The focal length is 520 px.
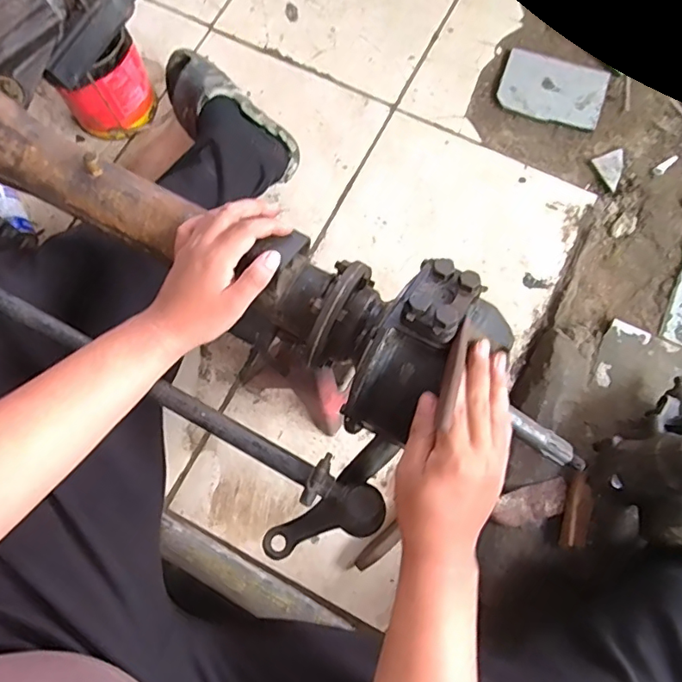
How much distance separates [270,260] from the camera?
0.492m

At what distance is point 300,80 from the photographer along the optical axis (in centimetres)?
97.7

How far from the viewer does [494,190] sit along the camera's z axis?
0.911 m

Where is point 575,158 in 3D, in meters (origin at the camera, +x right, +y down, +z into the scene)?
(0.419, -0.327, 0.930)

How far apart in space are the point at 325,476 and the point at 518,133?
0.763 m

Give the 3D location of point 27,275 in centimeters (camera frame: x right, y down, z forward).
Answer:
(-35.3, -7.4, 58.5)

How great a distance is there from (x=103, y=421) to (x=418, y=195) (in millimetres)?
660

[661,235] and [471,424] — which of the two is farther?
[661,235]

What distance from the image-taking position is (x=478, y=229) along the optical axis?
89.5cm

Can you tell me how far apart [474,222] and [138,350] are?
25.04 inches

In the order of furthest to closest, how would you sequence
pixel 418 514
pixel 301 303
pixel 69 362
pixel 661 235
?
pixel 661 235, pixel 301 303, pixel 69 362, pixel 418 514

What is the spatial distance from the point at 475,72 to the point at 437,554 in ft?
2.928

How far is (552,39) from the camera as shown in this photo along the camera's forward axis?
99.1 centimetres

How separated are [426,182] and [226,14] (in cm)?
53.1

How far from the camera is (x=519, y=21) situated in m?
0.996

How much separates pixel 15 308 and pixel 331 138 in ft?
2.050

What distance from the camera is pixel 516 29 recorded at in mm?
992

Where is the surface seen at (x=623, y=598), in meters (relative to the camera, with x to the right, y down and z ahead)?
(0.323, 0.294, 0.595)

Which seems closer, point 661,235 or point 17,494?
point 17,494

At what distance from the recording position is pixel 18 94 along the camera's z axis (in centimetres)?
68.7

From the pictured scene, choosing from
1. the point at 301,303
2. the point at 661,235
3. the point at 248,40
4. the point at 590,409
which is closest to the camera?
the point at 301,303

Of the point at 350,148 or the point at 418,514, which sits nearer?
the point at 418,514

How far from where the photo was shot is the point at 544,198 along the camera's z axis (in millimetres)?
904
